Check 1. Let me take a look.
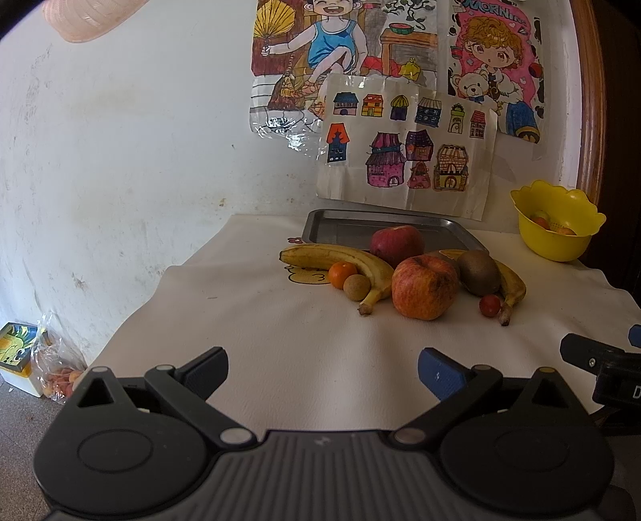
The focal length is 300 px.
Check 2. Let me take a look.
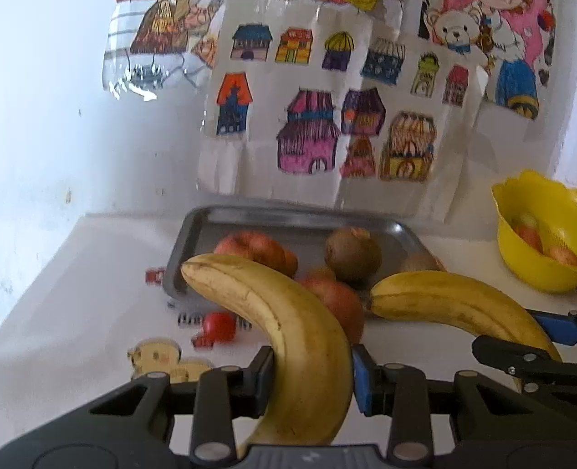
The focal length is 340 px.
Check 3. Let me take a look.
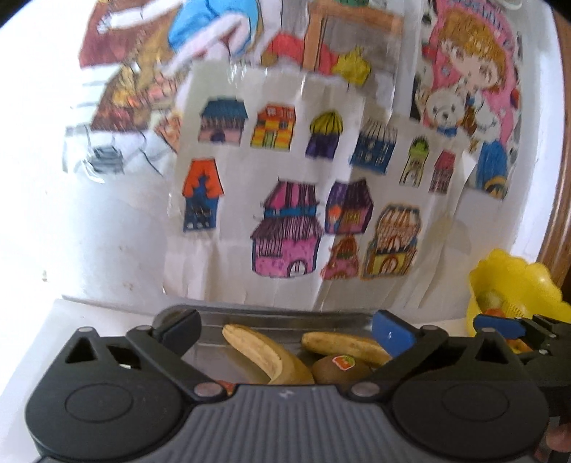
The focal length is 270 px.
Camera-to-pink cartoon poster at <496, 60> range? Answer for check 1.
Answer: about 436 millimeters
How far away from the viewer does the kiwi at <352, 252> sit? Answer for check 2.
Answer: about 339 millimeters
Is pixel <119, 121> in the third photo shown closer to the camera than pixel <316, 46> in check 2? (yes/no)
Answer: yes
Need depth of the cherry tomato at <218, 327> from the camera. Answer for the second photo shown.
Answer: about 249 millimeters
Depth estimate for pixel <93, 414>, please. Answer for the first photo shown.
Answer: about 54 millimeters
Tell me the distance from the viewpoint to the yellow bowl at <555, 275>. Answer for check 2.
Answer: about 339 millimeters
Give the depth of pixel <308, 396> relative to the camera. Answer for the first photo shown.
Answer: about 195 millimeters
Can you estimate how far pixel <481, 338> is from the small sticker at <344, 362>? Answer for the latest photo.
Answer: about 173 millimeters
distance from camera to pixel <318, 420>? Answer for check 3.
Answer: about 46 millimeters
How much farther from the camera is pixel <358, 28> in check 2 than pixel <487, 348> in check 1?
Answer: 120 millimeters
